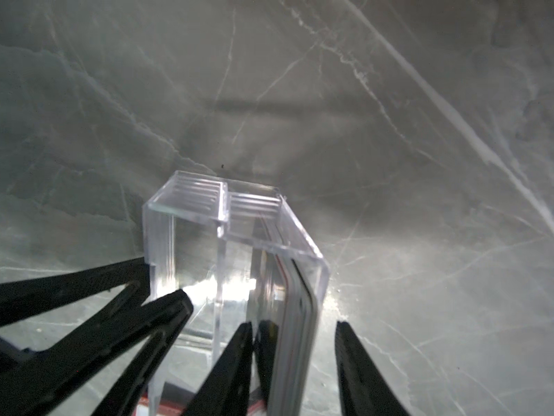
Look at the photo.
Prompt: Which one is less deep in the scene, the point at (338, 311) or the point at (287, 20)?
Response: the point at (287, 20)

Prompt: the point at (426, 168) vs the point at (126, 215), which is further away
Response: the point at (126, 215)

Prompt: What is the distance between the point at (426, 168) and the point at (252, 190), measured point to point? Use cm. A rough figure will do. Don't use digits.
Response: nine centimetres

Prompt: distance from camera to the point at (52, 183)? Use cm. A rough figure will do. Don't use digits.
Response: fourteen centimetres

